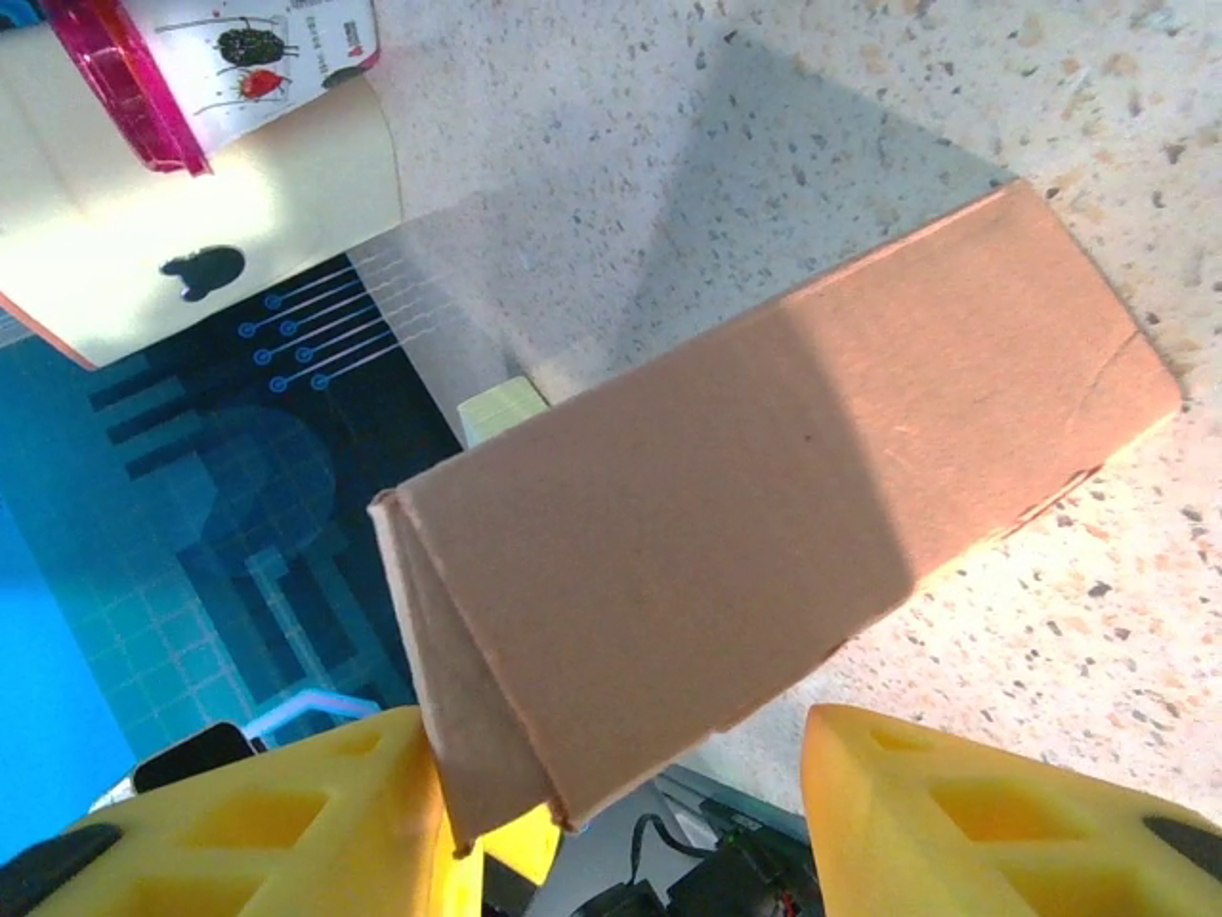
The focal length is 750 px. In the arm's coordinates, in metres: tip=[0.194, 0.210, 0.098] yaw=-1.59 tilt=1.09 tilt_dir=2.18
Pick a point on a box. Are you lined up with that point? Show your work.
Box: pixel (625, 572)
Where the gripper would land if it went straight down: (1096, 421)
Offset right in the picture ≈ -0.011 m
Offset up in the picture ≈ 0.022 m, ignoring height (the point only appears below the landing spot because of the viewpoint)
Picture right, in the arm's axes = (cos(yaw), sin(yaw)) = (cos(-1.59), sin(-1.59)) = (-0.019, -1.000)
Picture up, in the arm's axes = (-sin(yaw), cos(yaw)) = (1.000, -0.019)
Move = offset right × picture right + offset up × picture up = -0.011 × (-0.019, -1.000) + 0.022 × (1.000, -0.019) = (0.022, 0.011) m
Goal = tip + move = (0.194, 0.210) + (0.022, 0.011) = (0.216, 0.221) m
Distance to move = √(0.022² + 0.011²) = 0.025 m
Lined up (within 0.02 m)? 0.025 ≥ 0.02, so no
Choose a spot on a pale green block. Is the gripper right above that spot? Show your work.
Pale green block: pixel (485, 415)
Where the gripper would land if it went straight down: (1096, 421)
Offset right in the picture ≈ -0.214 m
Offset up in the picture ≈ -0.215 m
Picture right, in the arm's axes = (cos(yaw), sin(yaw)) = (cos(-1.59), sin(-1.59)) = (-0.019, -1.000)
Picture up, in the arm's axes = (-sin(yaw), cos(yaw)) = (1.000, -0.019)
Move = offset right × picture right + offset up × picture up = -0.214 × (-0.019, -1.000) + (-0.215) × (1.000, -0.019) = (-0.211, 0.218) m
Goal = tip + move = (0.194, 0.210) + (-0.211, 0.218) = (-0.017, 0.428) m
Distance to move = √((-0.211)² + 0.218²) = 0.303 m
Lined up (within 0.02 m)? 0.303 ≥ 0.02, so no
